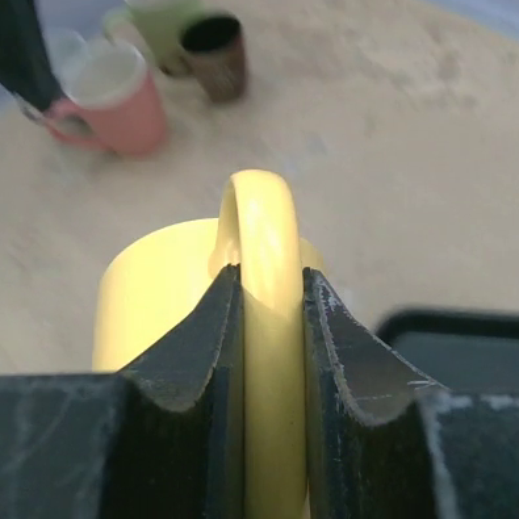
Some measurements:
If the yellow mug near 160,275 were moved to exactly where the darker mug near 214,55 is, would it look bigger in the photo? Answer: no
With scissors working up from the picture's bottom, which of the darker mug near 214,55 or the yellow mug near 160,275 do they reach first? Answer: the yellow mug
